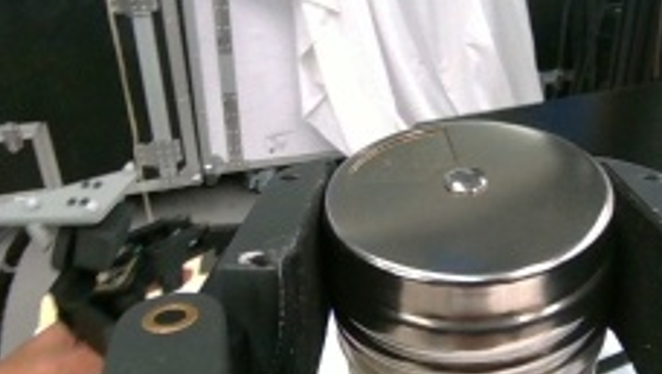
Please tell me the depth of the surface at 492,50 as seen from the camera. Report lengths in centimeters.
190
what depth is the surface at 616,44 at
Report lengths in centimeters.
131
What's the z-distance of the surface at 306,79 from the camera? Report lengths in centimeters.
185
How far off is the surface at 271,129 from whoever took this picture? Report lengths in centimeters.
194
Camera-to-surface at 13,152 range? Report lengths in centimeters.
180
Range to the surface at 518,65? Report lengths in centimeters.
194
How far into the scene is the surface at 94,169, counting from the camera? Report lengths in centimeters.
187
